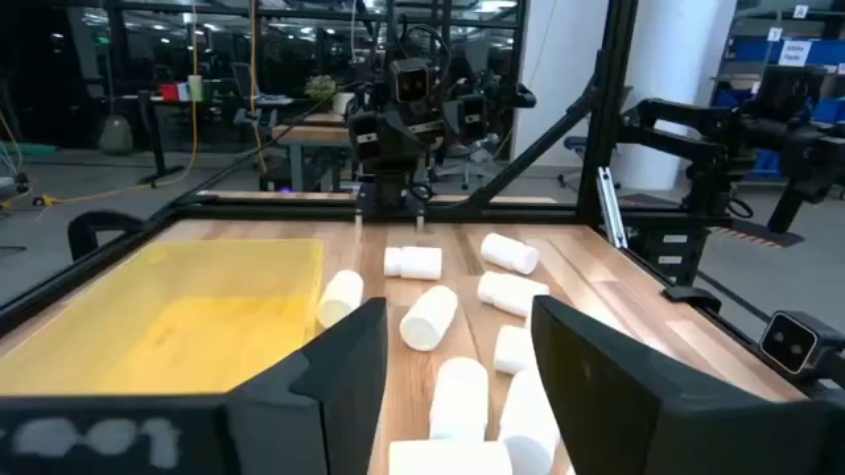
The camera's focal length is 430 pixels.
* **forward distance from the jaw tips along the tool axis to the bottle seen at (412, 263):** 40 centimeters
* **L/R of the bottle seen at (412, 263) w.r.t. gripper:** left
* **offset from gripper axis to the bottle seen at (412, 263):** 3 centimeters to the left; 16 centimeters down
